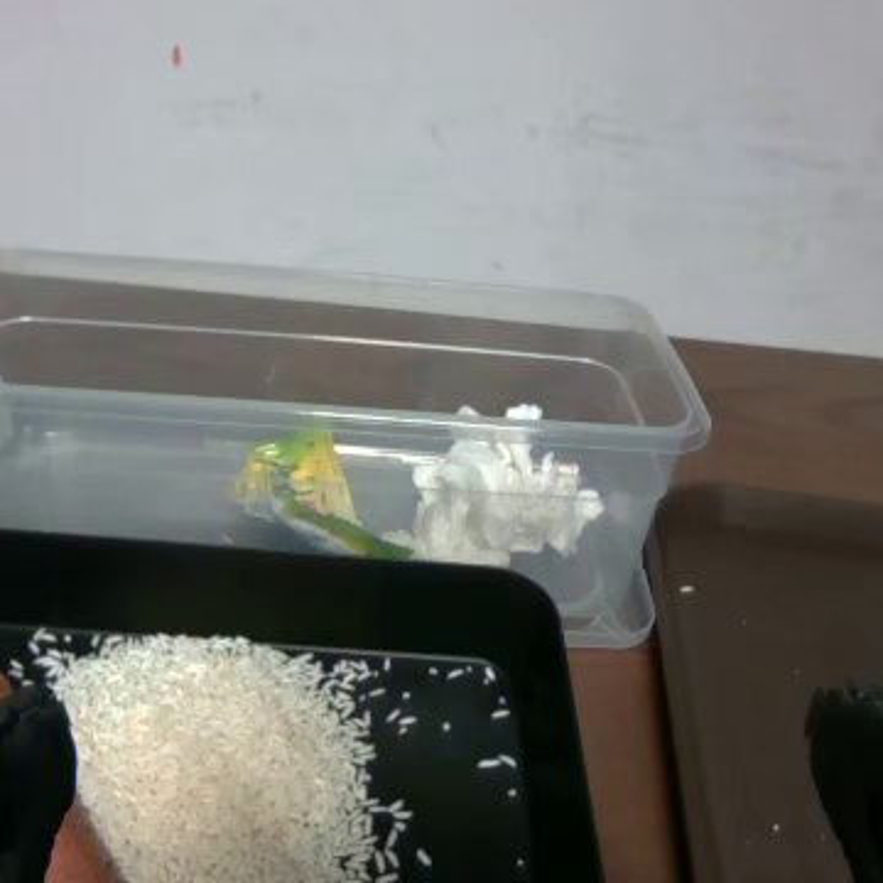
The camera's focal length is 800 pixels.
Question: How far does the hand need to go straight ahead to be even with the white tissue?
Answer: The white tissue: 19.0 cm.

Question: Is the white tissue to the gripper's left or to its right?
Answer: Right, judging by the image.

